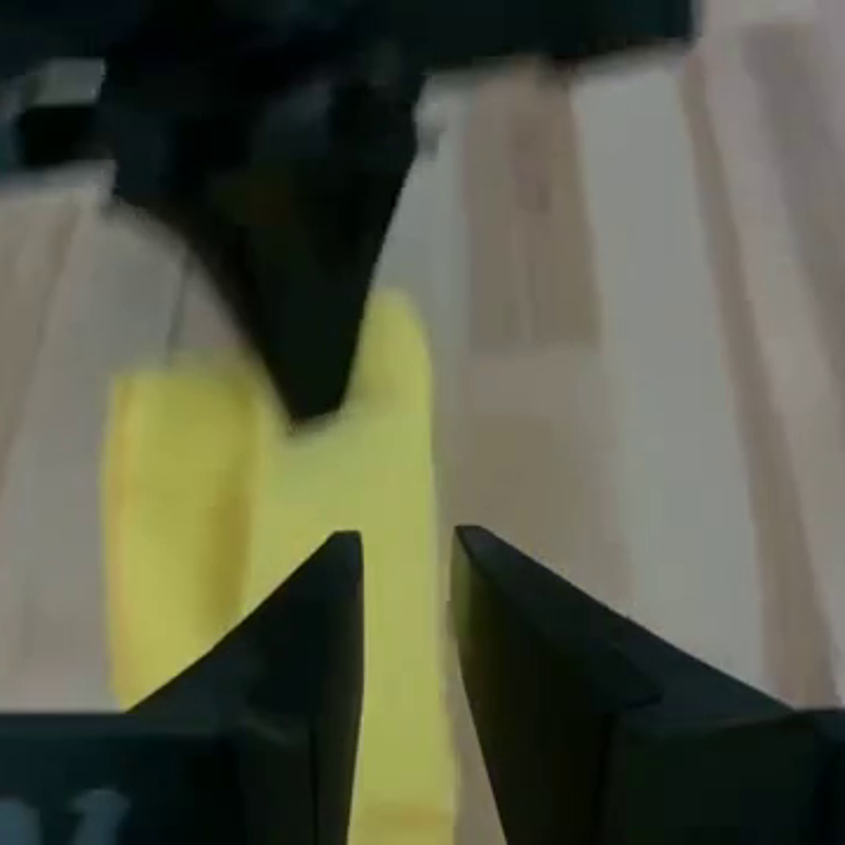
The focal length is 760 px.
to reach the yellow cloth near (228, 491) do the jaws go right?
No
How far must I push the gripper forward so the fingertips line up with the yellow cloth? (in cm)
Approximately 9.4cm
